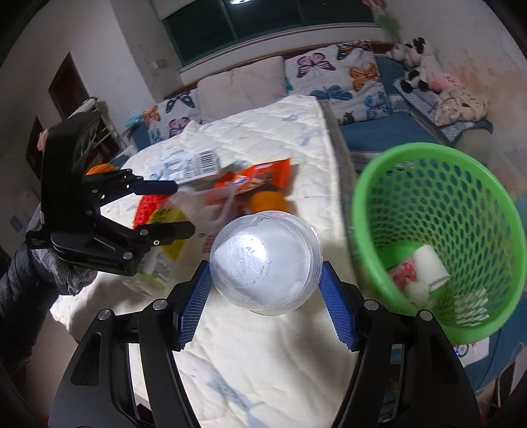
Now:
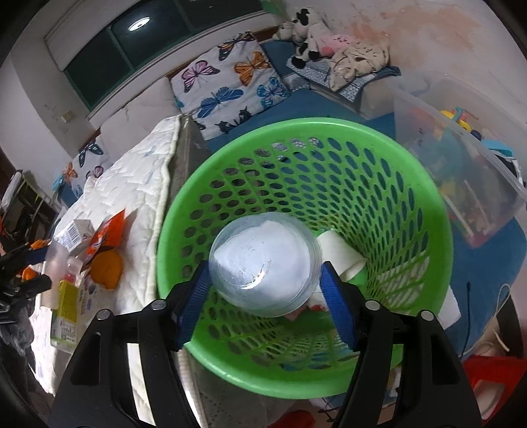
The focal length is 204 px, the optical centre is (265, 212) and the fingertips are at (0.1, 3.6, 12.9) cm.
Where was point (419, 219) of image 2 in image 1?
[500, 255]
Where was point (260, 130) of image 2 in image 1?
[425, 145]
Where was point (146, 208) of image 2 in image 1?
[313, 167]
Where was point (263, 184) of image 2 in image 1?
[409, 187]
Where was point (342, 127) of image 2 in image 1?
[477, 167]
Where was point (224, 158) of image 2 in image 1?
[400, 155]
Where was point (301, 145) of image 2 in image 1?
[446, 168]
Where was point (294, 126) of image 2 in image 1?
[449, 152]
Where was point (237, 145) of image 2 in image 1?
[410, 148]
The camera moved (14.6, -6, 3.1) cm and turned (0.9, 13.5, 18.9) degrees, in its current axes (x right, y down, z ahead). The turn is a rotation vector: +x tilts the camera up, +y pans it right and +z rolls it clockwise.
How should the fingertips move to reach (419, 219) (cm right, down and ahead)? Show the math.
Same point in image 1: (500, 255)
Lens distortion: too large to triangulate
Estimated depth ≈ 14.6 cm
Right of the camera ≈ 14.0 cm
Down from the camera ≈ 0.6 cm
Offset = (right, down, depth) - fingertips = (14.0, 0.6, 14.6) - (0.1, 3.6, 12.9) = (13.9, -3.0, 1.7) cm
Would the fingertips close on that exact spot? no
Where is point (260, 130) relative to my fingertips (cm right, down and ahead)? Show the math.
Same point in image 1: (425, 145)
Lens distortion: too large to triangulate
Estimated depth ≈ 23.5 cm
Right of the camera ≈ -0.6 cm
Down from the camera ≈ -10.0 cm
Offset = (right, down, depth) - fingertips = (-0.6, -10.0, 23.5) - (0.1, 3.6, 12.9) = (-0.7, -13.6, 10.6) cm
Would the fingertips close on that exact spot? no
